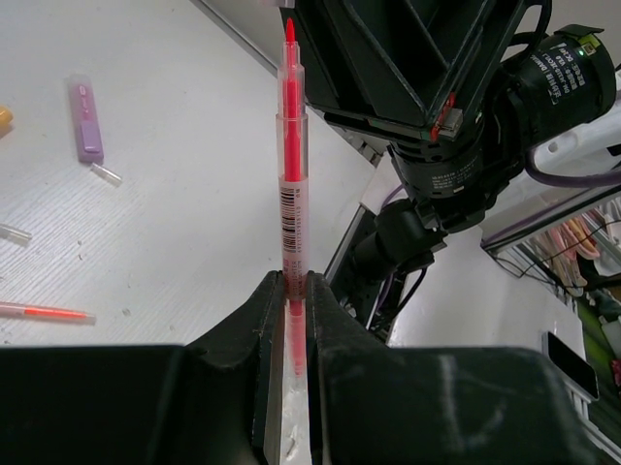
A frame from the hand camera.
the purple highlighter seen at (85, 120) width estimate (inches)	1
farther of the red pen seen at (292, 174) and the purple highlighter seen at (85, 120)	purple highlighter
